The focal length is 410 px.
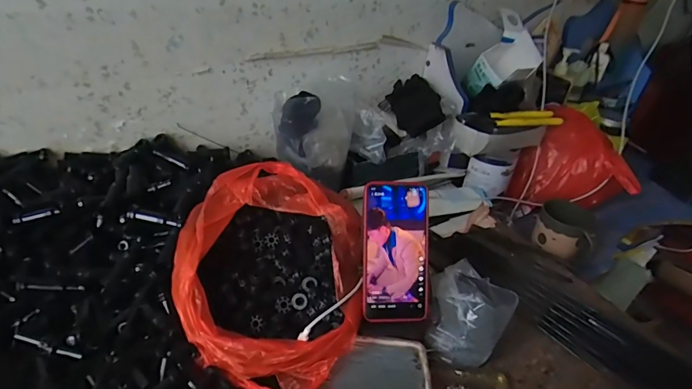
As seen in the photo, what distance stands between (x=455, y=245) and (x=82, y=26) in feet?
2.07

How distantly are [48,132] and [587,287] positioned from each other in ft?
2.73

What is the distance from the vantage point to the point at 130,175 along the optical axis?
559mm

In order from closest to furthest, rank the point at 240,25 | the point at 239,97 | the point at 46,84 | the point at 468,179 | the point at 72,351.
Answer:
1. the point at 72,351
2. the point at 46,84
3. the point at 240,25
4. the point at 239,97
5. the point at 468,179

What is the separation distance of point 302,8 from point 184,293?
0.48 m

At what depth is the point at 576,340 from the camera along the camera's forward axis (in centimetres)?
53.9

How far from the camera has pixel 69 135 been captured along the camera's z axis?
0.60 metres

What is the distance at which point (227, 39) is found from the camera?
634mm

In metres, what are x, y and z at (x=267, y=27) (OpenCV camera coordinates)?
(-0.125, -0.267, 0.651)

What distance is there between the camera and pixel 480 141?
0.74 metres

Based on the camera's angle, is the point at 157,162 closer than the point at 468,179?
Yes

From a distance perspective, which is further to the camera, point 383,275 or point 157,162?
point 157,162

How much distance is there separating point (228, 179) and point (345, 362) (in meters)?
0.26

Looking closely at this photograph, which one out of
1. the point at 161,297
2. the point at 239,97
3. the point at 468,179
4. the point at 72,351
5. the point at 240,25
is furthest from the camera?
the point at 468,179

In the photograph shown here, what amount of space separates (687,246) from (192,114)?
132.6 cm

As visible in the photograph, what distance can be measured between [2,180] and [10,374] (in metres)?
0.28

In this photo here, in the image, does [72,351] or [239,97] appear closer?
[72,351]

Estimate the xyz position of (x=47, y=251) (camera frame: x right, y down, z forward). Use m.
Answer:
(-0.372, 0.071, 0.508)

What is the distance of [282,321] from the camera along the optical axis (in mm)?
476

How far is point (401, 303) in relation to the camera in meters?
0.48

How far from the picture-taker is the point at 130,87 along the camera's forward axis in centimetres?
60.6

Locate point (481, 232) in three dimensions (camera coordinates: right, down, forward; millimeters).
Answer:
(240, 68, 720)

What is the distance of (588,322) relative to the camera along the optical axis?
0.56 meters
